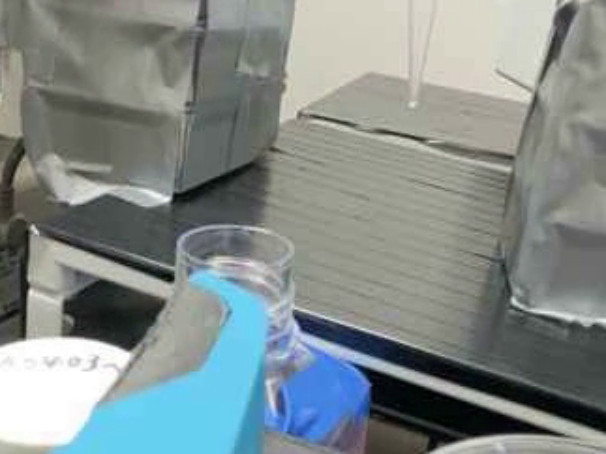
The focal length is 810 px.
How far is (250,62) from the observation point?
1.258 ft

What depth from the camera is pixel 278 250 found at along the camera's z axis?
22.5 cm

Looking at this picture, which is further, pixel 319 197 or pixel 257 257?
pixel 319 197

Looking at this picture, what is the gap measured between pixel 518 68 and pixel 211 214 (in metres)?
0.298

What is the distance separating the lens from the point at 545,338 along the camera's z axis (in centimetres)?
28.3

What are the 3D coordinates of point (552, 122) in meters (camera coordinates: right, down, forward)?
(0.087, -0.036, 0.282)

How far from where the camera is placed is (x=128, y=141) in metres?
0.359

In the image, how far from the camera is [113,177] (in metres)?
0.368

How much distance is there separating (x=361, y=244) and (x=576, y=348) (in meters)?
0.101

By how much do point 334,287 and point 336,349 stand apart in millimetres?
32

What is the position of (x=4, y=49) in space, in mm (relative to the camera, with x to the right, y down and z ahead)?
(-140, -84, 390)

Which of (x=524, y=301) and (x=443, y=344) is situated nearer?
(x=443, y=344)

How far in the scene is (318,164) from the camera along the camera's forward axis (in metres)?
0.449

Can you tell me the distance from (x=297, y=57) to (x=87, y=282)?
92.1cm

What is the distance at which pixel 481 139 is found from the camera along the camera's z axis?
0.584m

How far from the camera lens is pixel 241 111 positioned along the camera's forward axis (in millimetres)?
390

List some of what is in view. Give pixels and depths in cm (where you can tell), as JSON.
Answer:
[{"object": "bottle", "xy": [319, 396], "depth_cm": 25.1}, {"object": "white round cap", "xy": [19, 400]}]

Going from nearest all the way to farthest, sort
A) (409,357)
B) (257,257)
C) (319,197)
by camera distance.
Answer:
1. (257,257)
2. (409,357)
3. (319,197)
